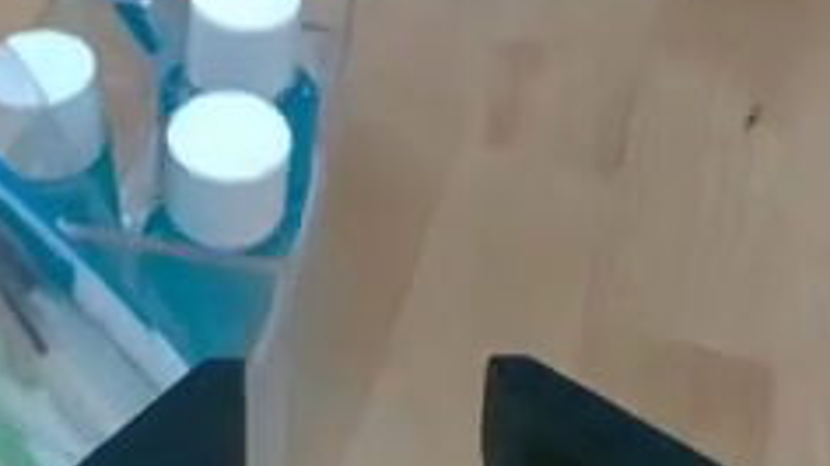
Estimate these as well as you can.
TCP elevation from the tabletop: 145 mm
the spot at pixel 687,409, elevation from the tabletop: 0 mm
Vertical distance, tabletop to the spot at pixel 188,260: 77 mm
